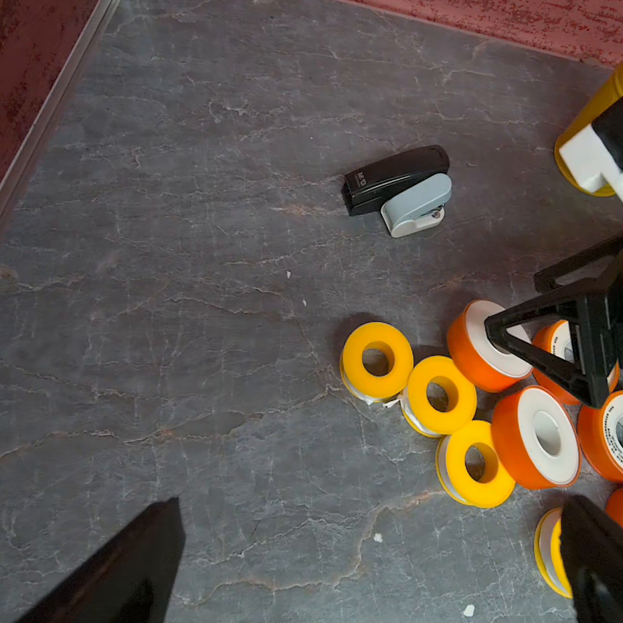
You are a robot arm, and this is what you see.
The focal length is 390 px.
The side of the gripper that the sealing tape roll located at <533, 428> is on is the right.
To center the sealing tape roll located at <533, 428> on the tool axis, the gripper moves 124mm to the right and 129mm down.
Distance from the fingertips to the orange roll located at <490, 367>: 228mm.
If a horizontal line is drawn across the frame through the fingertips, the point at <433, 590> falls below it.
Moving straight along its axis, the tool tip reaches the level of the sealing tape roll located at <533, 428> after 159mm.
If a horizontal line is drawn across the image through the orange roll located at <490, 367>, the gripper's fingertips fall below it.
